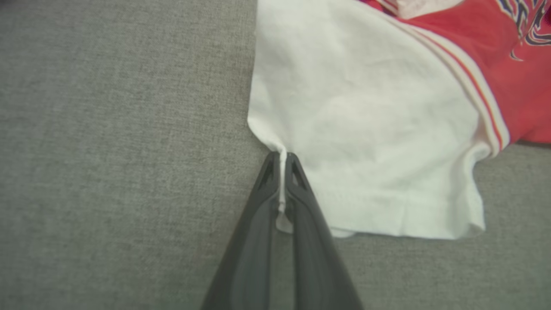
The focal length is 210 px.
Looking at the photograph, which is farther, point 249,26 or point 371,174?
point 249,26

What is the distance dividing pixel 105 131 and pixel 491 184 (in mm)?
196

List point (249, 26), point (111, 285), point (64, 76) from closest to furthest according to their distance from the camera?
point (111, 285) < point (64, 76) < point (249, 26)

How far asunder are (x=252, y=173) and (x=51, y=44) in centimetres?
12.1

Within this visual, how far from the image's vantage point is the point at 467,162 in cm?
9.6

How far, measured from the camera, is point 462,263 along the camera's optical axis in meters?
0.096

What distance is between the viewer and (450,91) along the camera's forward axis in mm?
90

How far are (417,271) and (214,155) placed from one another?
0.346 feet

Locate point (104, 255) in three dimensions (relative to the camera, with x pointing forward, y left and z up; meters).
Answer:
(0.075, 0.064, -0.040)

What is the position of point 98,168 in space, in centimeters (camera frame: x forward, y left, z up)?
(8.3, 7.2, -0.9)

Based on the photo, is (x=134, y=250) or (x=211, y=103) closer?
(x=134, y=250)

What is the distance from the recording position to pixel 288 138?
9.5 centimetres

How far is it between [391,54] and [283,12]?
0.050m

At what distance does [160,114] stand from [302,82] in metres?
0.066

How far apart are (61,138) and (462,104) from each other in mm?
176

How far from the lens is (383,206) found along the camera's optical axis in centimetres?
9.2

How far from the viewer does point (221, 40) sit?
0.376 ft

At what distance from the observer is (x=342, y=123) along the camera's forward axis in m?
0.092

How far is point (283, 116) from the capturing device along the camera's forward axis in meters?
0.095

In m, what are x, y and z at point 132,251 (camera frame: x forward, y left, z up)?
(0.077, 0.054, -0.039)

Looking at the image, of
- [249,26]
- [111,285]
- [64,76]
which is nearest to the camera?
[111,285]

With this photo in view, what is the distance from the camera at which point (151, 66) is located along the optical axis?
0.102 m

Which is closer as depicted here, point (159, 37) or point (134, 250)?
point (134, 250)
